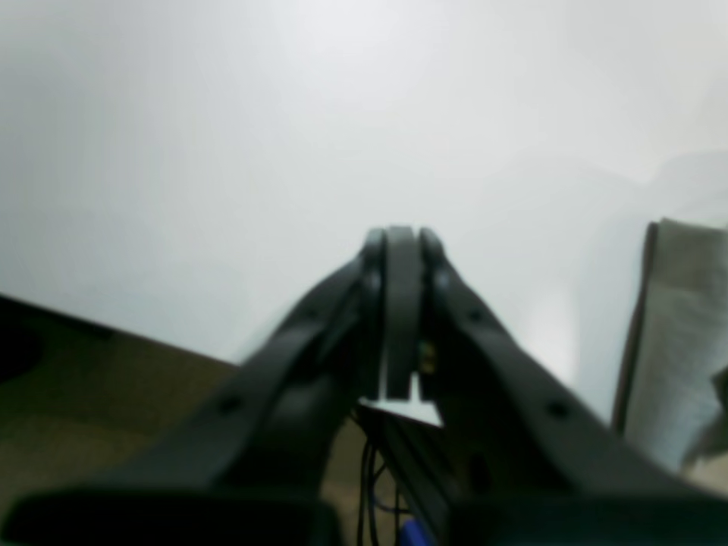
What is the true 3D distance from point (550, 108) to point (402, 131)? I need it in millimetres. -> approx 69 mm
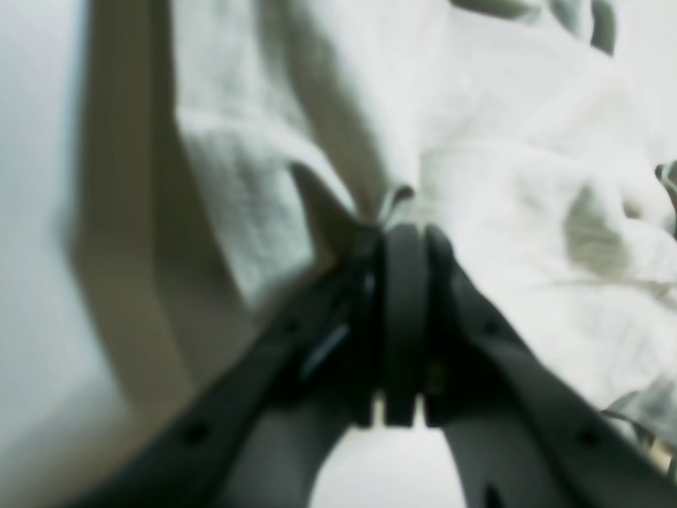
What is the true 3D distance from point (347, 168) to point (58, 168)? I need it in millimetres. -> approx 68 mm
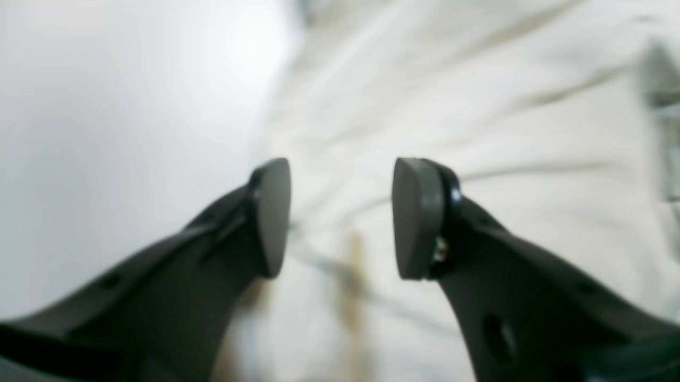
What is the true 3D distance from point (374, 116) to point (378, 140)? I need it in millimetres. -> approx 15 mm
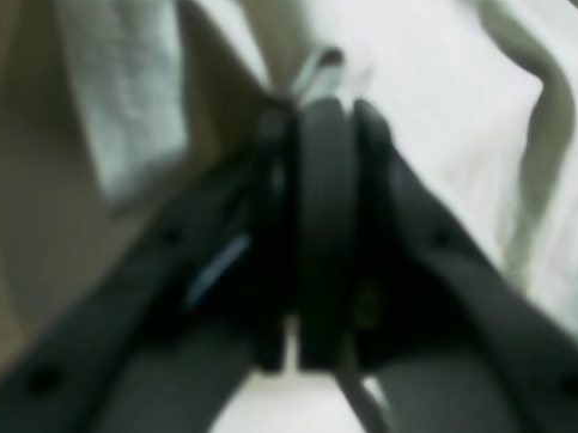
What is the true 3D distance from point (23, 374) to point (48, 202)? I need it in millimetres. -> approx 79 mm
